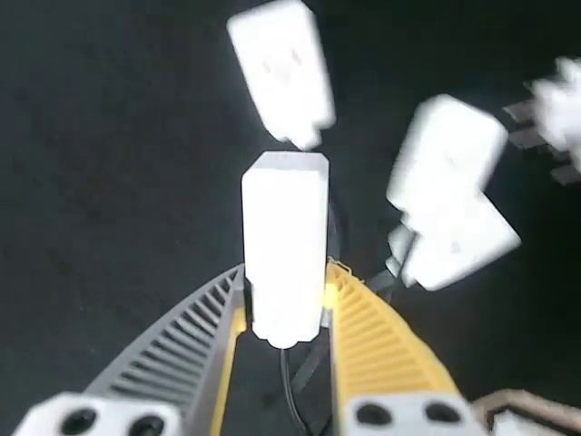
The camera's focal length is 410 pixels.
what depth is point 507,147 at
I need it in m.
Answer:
0.195 m
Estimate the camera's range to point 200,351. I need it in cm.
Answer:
9.2 cm
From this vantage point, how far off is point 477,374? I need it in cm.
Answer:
25.0 cm
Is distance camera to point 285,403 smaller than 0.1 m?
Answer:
No
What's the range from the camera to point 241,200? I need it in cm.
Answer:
21.0 cm
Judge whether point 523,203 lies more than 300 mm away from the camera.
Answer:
No
